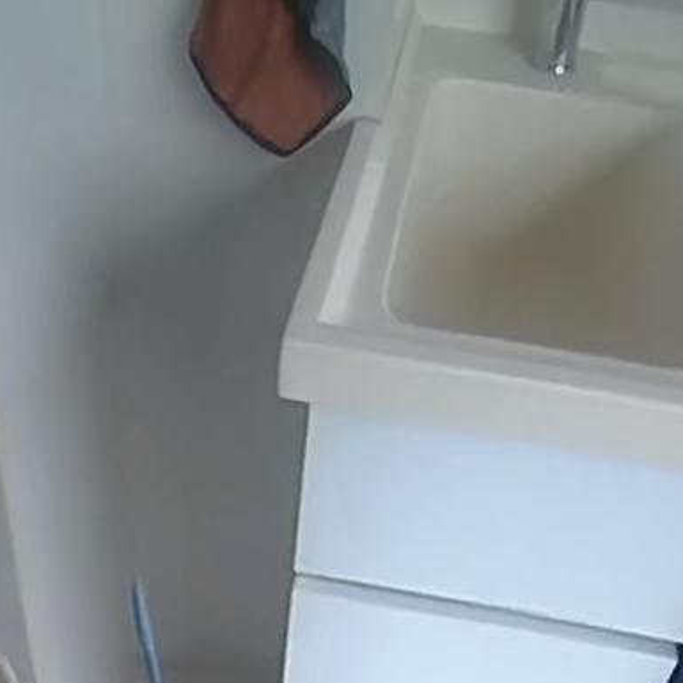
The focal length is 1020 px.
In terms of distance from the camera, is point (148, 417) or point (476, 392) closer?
point (476, 392)

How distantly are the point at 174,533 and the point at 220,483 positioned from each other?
0.105 m

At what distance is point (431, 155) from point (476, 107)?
7.8 centimetres

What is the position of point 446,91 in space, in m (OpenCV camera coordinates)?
(0.104, -0.249, 1.001)

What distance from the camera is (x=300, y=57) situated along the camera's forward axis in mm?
816

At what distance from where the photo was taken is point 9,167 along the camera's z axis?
97.7 cm

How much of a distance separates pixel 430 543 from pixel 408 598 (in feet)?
0.228

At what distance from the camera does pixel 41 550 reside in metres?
1.285

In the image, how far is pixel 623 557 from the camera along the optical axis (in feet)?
2.628

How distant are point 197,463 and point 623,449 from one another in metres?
0.675

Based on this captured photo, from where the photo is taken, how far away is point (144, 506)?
130.5cm

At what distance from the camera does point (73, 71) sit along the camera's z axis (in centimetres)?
90.8

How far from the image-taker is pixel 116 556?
134.2cm

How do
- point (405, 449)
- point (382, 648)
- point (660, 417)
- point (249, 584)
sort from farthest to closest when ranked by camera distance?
point (249, 584) > point (382, 648) > point (405, 449) > point (660, 417)

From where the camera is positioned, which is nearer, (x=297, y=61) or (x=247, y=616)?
(x=297, y=61)

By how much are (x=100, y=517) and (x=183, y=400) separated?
0.220m

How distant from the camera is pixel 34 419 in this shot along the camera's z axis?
1197mm

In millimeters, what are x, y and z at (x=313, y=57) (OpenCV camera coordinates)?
(-23, -229, 816)

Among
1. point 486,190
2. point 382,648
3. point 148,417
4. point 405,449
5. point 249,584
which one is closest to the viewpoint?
point 405,449

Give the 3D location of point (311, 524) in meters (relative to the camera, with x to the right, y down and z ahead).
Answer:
(-0.024, 0.145, 0.825)

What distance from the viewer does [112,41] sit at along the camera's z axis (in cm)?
88.4

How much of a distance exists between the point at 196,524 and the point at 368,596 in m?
0.489

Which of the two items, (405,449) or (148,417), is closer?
(405,449)
